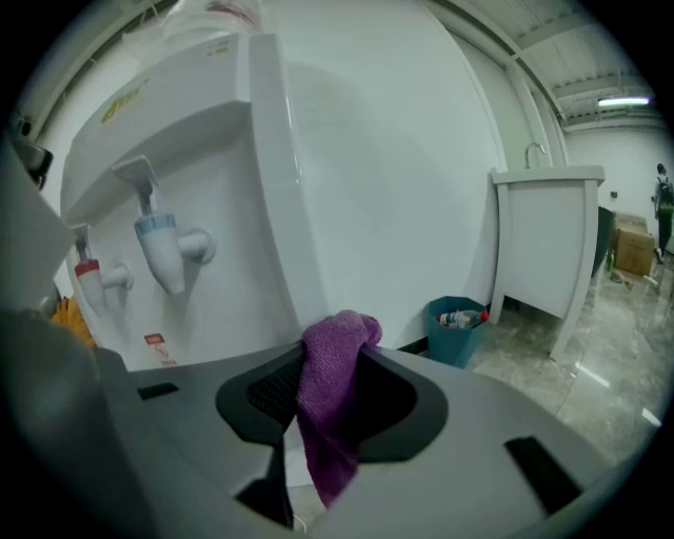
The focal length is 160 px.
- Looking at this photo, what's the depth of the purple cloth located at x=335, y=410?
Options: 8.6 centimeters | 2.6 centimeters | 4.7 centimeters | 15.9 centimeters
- 8.6 centimeters
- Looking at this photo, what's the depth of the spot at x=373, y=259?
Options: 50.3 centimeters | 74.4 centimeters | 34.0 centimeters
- 50.3 centimeters
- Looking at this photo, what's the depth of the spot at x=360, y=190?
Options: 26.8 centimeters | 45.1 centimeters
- 45.1 centimeters
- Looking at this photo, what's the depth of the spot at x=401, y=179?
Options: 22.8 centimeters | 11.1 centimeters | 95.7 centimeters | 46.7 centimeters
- 46.7 centimeters
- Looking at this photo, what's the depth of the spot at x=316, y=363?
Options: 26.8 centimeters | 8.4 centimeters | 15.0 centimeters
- 8.4 centimeters
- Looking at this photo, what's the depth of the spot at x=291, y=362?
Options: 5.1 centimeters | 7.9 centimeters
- 7.9 centimeters
